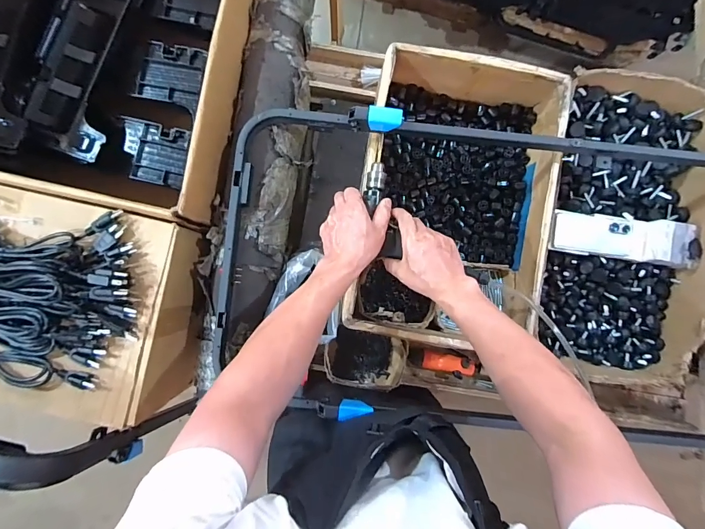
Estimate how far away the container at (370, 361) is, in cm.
82.6
